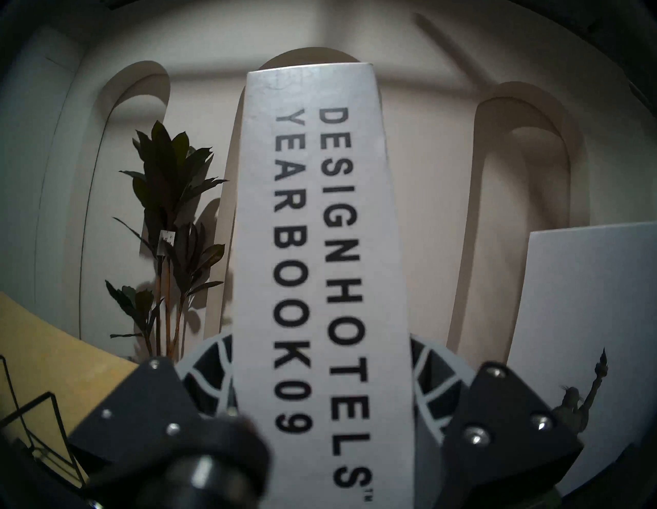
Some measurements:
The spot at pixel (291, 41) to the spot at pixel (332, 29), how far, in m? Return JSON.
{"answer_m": 0.25}

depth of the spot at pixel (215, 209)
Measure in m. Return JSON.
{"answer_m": 1.33}

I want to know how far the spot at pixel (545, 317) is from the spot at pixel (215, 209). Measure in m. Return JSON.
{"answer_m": 1.43}

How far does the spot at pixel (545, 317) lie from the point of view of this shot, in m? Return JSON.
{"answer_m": 0.14}

